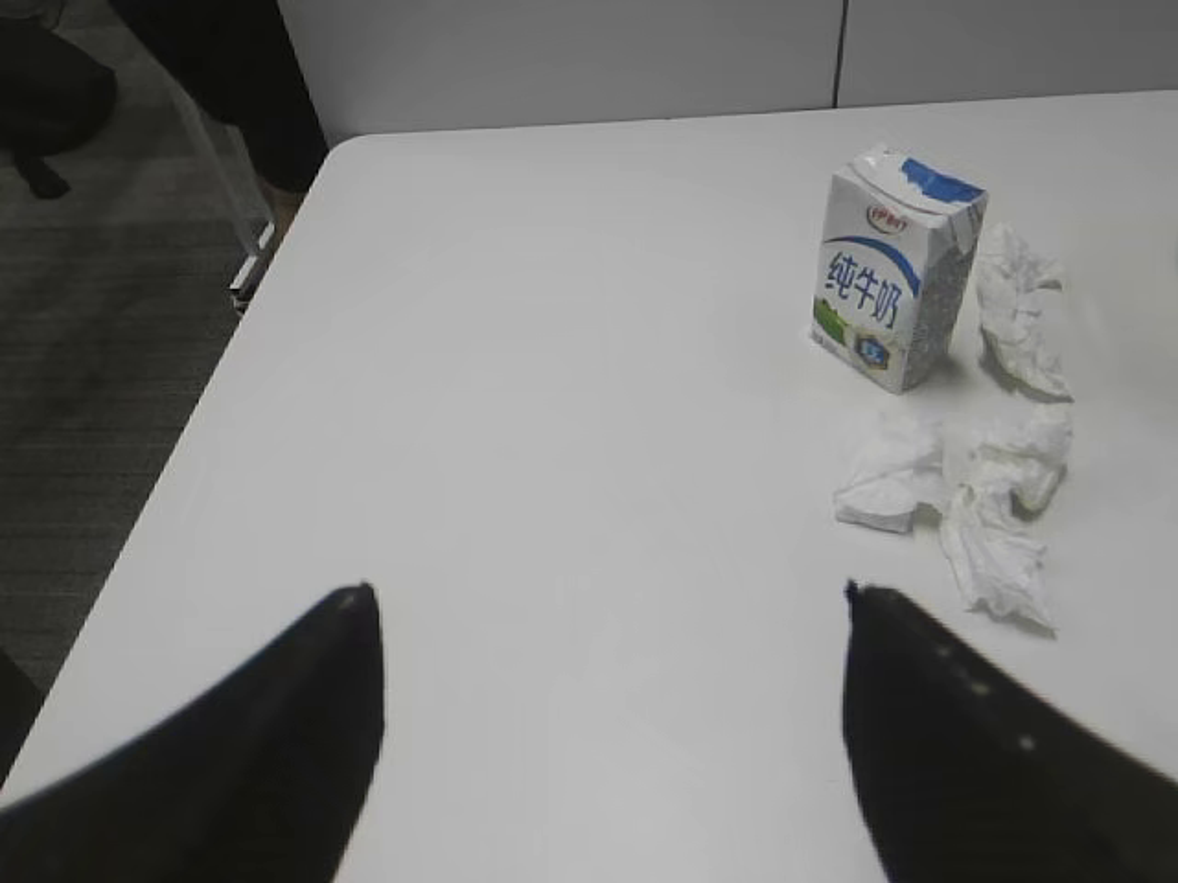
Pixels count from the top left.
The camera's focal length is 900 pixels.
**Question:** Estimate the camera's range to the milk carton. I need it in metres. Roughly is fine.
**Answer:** ~0.45 meters.

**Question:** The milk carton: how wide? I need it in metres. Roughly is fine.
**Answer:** ~0.08 meters.

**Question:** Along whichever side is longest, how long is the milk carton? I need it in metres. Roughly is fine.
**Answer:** ~0.11 meters.

